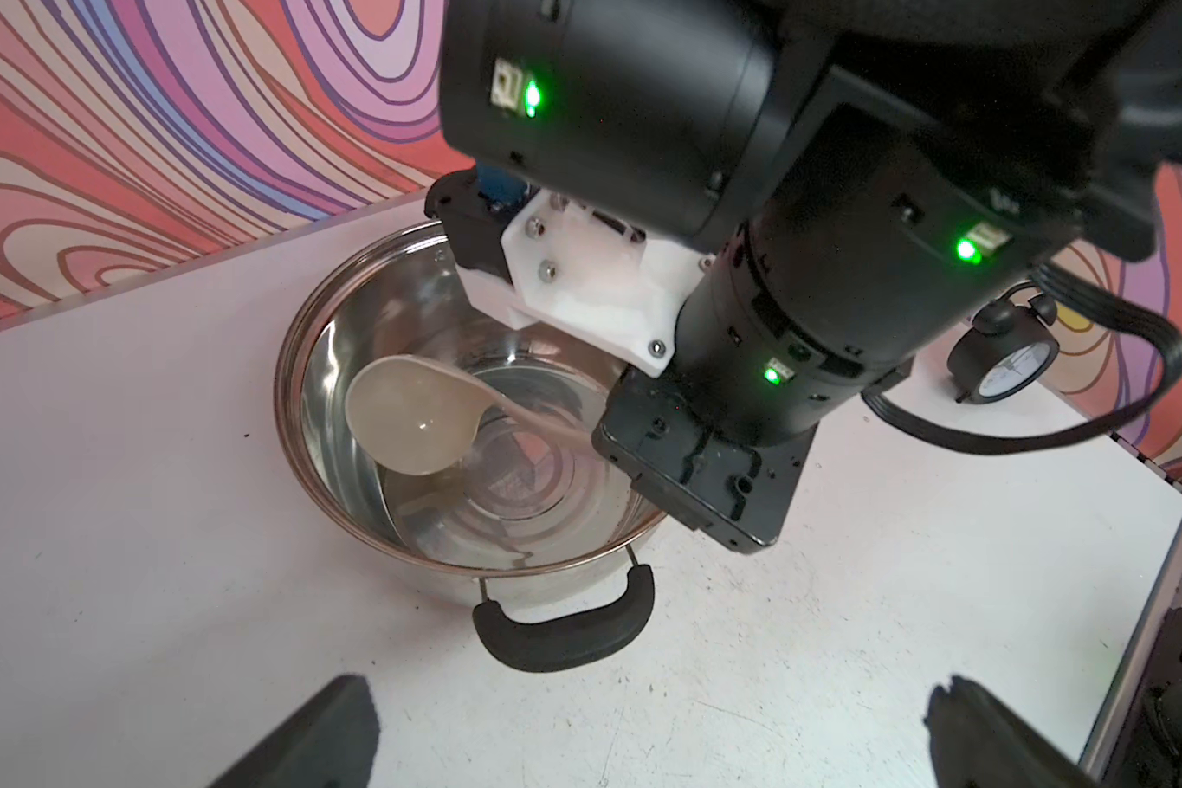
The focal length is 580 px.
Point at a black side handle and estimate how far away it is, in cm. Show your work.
Location: (561, 643)
Endpoints: (484, 646), (654, 592)
Apparent span = sqrt((654 - 484)^2 + (646 - 592)^2) = 178 px
Physical span ≈ 7.9 cm
Distance = focal length * physical span / apparent span = 580 * 7.9 / 178 = 25.7 cm
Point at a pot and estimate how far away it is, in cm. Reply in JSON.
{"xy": [515, 528], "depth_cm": 41.1}
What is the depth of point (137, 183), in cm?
46.6
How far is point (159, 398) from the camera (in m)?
0.424
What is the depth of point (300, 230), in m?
0.567
